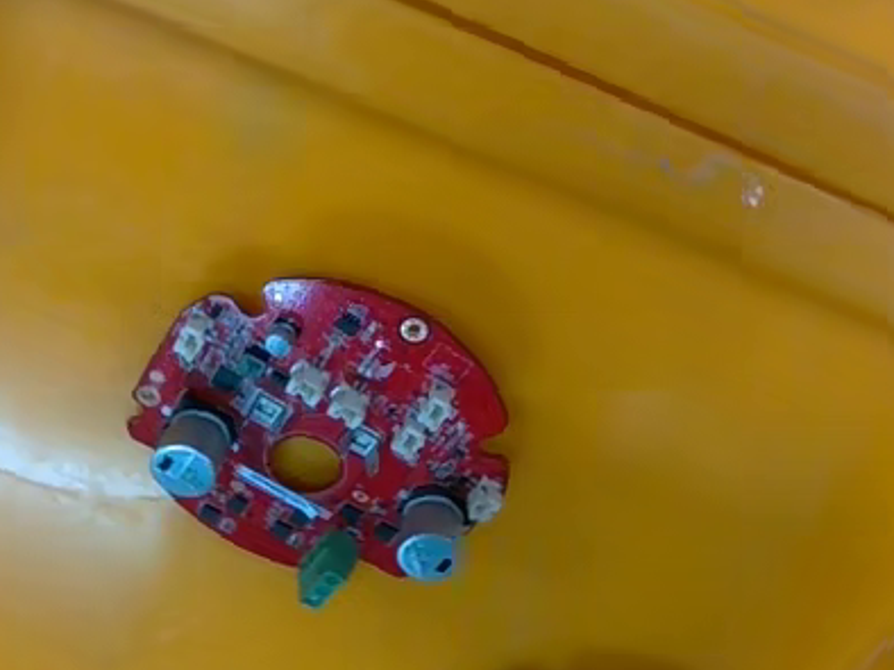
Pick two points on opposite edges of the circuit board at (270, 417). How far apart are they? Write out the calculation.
Physical span ≈ 8.5 cm
Edge pixels: (139, 404), (482, 440)
Span in pixels = √((482 - 139)² + (440 - 404)²) = 345 px
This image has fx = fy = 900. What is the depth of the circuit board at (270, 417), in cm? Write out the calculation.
Distance from the camera = focal length · physical span / span in pixels = 900 · 8.5 / 345 = 22.2 cm
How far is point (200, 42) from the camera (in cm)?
18.9
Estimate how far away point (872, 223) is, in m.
0.138
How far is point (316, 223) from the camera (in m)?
0.207
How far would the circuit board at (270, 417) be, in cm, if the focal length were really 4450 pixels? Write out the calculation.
Distance from the camera = focal length · physical span / span in pixels = 4450 · 8.5 / 345 = 109.6 cm
